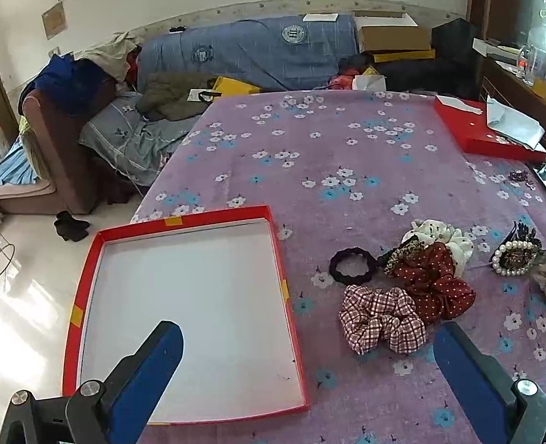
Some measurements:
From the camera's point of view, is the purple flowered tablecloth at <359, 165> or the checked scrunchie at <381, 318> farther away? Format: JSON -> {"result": "purple flowered tablecloth"}
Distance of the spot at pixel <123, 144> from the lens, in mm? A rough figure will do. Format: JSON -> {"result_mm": 1478}
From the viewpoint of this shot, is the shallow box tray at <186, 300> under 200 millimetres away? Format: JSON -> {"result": false}
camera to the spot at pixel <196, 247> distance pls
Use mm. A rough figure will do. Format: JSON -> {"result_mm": 390}
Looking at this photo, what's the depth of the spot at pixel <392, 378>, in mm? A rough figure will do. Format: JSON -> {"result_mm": 247}
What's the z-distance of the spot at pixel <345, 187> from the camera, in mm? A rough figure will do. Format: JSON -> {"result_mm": 459}
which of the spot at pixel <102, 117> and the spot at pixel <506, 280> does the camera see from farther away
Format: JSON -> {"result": "spot at pixel <102, 117>"}
